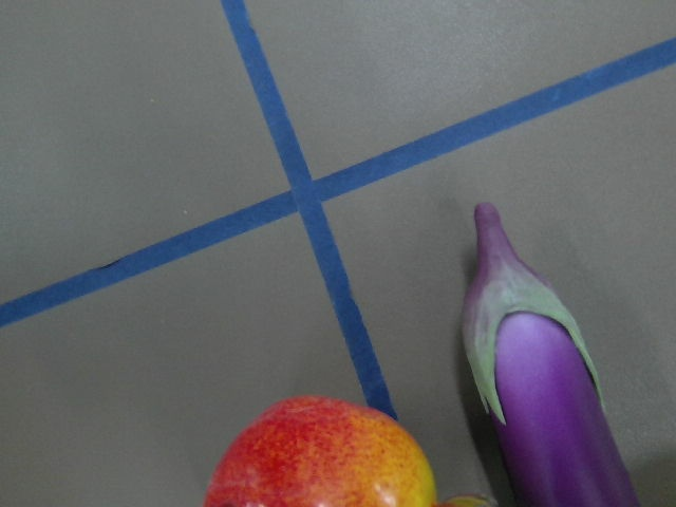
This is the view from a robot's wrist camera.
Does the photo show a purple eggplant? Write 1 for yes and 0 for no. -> 1
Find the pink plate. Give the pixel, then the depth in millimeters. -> no pink plate in view
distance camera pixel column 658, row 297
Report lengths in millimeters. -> 186 mm
